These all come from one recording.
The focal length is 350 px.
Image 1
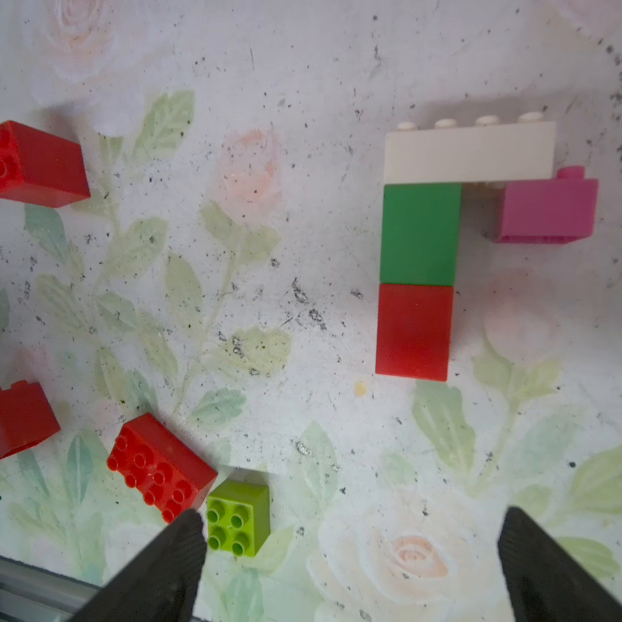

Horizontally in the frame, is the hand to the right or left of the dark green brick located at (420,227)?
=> Left
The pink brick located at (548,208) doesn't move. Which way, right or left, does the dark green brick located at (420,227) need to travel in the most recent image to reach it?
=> Right
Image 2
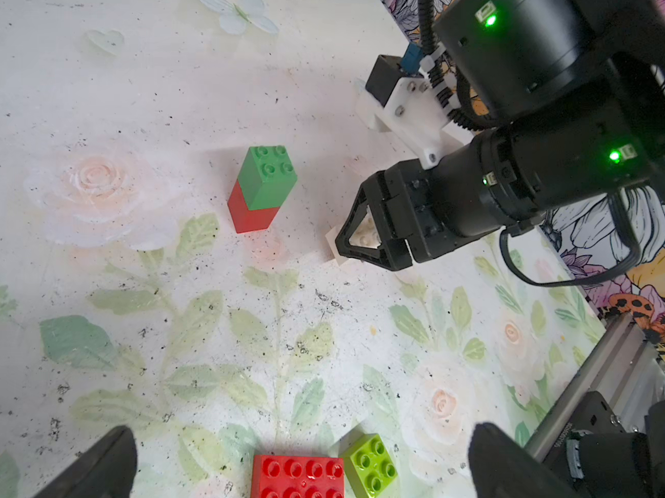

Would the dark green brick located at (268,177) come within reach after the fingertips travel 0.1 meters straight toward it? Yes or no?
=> No
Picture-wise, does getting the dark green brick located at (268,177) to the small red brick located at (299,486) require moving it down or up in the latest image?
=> Down
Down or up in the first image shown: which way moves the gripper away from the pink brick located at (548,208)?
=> Down
